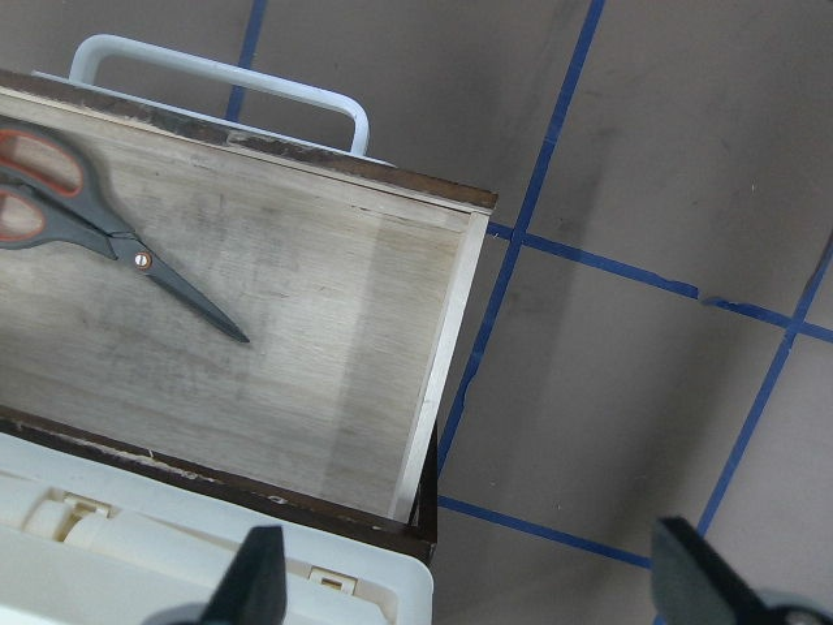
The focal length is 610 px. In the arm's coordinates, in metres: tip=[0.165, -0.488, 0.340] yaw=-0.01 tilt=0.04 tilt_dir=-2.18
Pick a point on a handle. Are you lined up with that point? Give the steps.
Handle: at (35, 156)
Where the gripper would land: (450, 376)
Offset right in the picture ≈ -0.249 m
Offset up in the picture ≈ 0.131 m
Picture right, in the arm's axes = (cos(yaw), sin(yaw)) = (cos(-0.01), sin(-0.01)) = (1.000, -0.010)
Picture up, in the arm's axes = (-sin(yaw), cos(yaw)) = (0.010, 1.000)
Move = offset right × picture right + offset up × picture up = -0.249 × (1.000, -0.010) + 0.131 × (0.010, 1.000) = (-0.248, 0.133) m
New position = tip + move = (0.165, -0.488) + (-0.248, 0.133) = (-0.083, -0.355) m
Length of the move = √((-0.248)² + 0.133²) = 0.281 m
Lined up (within 0.02 m)? 0.281 ≥ 0.02, so no
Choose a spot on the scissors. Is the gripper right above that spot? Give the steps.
Scissors: at (54, 201)
Where the gripper would land: (450, 376)
Offset right in the picture ≈ -0.237 m
Offset up in the picture ≈ 0.103 m
Picture right, in the arm's axes = (cos(yaw), sin(yaw)) = (cos(-0.01), sin(-0.01)) = (1.000, -0.010)
Picture up, in the arm's axes = (-sin(yaw), cos(yaw)) = (0.010, 1.000)
Move = offset right × picture right + offset up × picture up = -0.237 × (1.000, -0.010) + 0.103 × (0.010, 1.000) = (-0.236, 0.105) m
New position = tip + move = (0.165, -0.488) + (-0.236, 0.105) = (-0.071, -0.383) m
Length of the move = √((-0.236)² + 0.105²) = 0.258 m
Lined up (within 0.02 m)? 0.258 ≥ 0.02, so no
